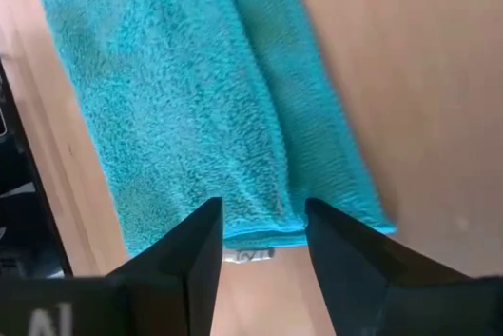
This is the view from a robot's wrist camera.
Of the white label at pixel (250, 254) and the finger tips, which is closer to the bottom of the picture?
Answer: the white label at pixel (250, 254)
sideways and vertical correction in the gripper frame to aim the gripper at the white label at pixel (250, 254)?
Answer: 0.5 centimetres left, then 2.8 centimetres down
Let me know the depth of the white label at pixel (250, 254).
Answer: 13.4 centimetres
